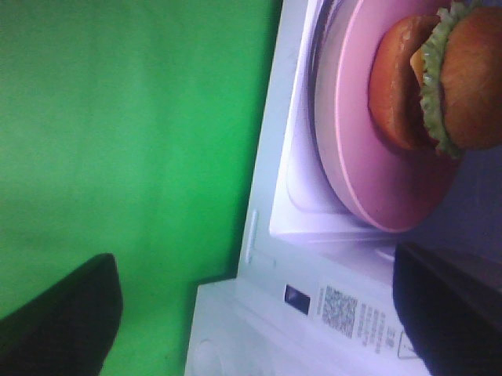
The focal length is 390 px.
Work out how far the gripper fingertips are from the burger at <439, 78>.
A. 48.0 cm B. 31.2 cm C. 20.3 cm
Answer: C. 20.3 cm
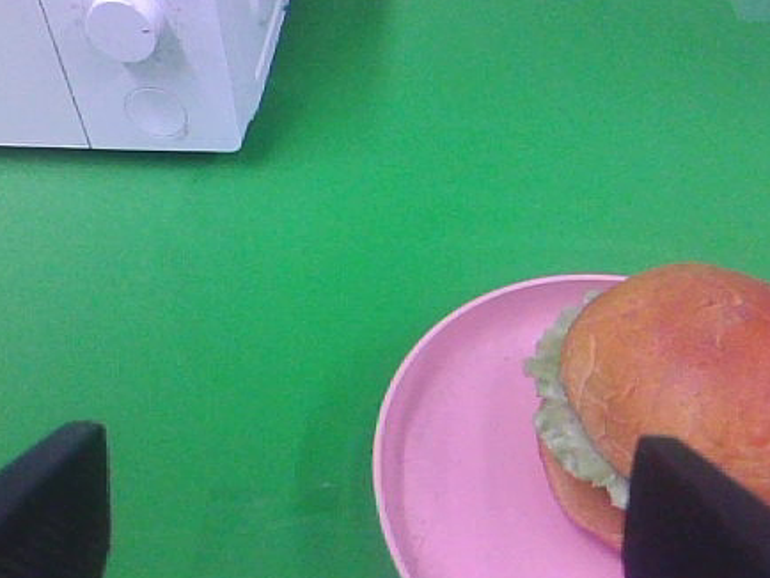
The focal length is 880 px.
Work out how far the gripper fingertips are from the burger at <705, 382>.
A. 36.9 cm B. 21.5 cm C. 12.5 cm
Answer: B. 21.5 cm
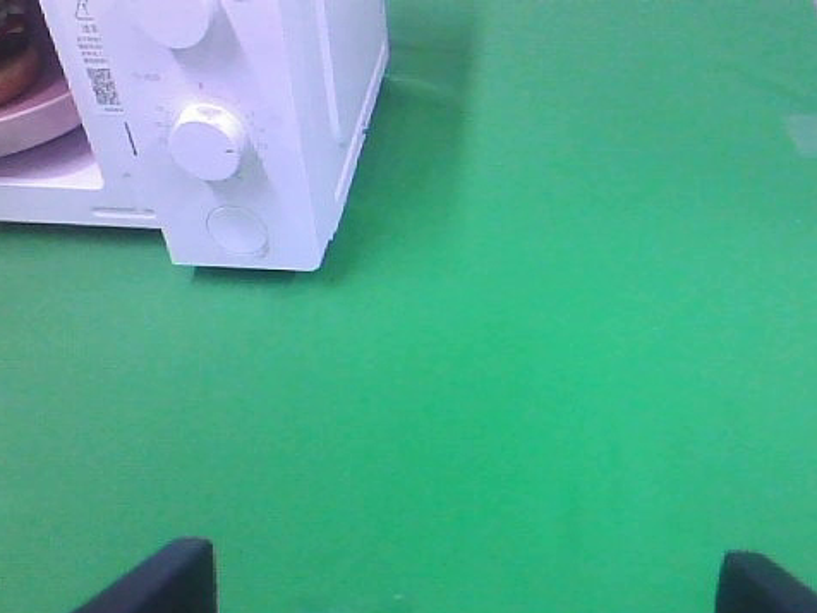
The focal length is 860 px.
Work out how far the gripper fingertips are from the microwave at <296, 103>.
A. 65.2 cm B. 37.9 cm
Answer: B. 37.9 cm
